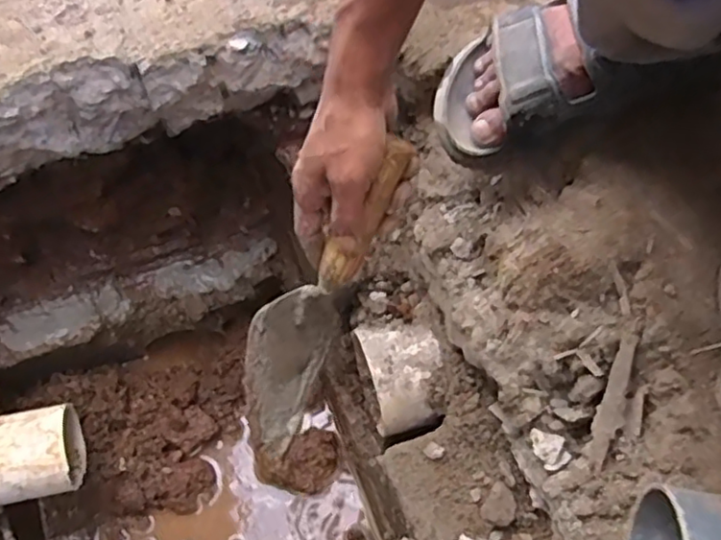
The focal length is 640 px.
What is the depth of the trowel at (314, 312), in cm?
51.9
